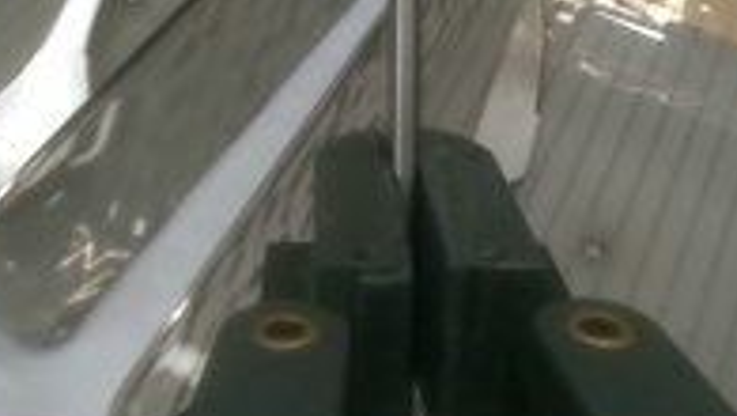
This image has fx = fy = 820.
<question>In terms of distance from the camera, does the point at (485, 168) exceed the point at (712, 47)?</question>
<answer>No.</answer>
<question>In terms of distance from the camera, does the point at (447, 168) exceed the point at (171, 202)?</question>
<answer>No.</answer>
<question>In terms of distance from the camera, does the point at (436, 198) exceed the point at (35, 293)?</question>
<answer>No.</answer>
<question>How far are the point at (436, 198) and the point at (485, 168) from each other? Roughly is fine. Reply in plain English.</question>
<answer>Between the point at (436, 198) and the point at (485, 168), the distance is 1 cm.</answer>
